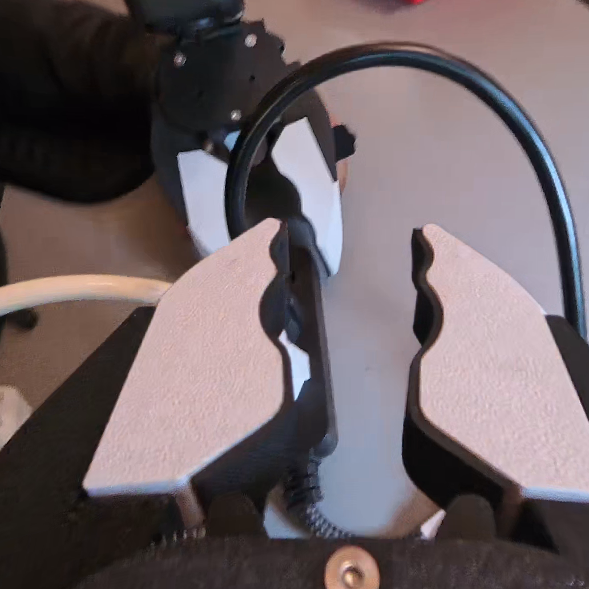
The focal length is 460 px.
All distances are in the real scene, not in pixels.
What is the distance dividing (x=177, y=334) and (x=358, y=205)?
0.25 metres

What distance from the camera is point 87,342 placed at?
1.024 ft

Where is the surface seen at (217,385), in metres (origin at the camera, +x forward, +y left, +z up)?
(0.081, 0.012, -0.015)

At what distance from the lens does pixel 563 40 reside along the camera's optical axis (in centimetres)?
37.2

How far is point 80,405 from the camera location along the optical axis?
0.08 metres

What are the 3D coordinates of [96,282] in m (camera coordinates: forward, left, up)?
(0.160, 0.063, 0.005)

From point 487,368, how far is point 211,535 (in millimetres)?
49

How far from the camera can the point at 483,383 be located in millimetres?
75

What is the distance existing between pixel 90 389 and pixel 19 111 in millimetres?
419

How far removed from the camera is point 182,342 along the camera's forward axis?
0.09 metres

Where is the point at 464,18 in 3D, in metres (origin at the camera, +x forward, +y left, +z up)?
(0.421, -0.172, 0.278)

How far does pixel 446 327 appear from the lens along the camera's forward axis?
8.6cm

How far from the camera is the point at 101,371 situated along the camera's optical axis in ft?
0.28

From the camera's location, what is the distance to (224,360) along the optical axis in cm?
8.5

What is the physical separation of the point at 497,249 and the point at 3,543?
0.28 metres

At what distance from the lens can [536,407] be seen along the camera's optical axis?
0.07 metres
